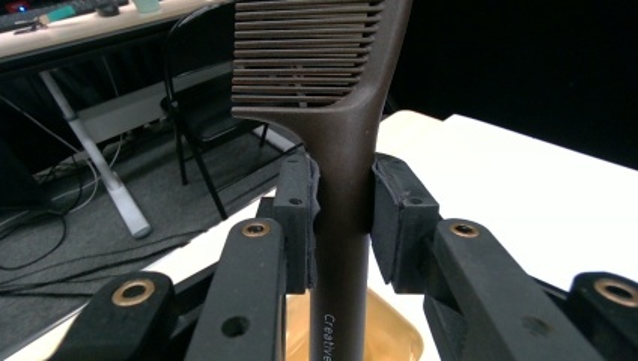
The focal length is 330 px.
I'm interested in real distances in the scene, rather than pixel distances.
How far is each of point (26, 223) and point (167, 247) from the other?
0.662 metres

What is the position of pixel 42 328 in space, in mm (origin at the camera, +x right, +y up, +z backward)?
(-830, -450, -978)

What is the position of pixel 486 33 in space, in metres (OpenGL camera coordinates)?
(0.510, 0.440, -0.974)

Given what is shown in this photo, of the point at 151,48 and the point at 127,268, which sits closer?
the point at 127,268

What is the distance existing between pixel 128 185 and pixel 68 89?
456mm

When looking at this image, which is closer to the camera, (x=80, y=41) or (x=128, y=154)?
(x=80, y=41)

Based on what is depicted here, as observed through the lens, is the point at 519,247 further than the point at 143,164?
No

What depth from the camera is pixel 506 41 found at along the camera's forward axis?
3.097ft

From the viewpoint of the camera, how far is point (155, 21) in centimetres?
81.5

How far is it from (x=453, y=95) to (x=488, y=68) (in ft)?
0.501

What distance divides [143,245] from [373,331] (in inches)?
47.36

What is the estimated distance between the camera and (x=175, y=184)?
1.454 meters

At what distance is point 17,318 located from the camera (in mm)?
1009

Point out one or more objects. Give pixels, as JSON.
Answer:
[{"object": "dark brown comb", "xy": [342, 151]}]

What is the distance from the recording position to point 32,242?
1.238 m

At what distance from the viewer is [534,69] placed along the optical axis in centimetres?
92.3

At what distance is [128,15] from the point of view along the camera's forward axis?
2.922 ft

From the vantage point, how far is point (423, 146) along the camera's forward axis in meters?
0.478
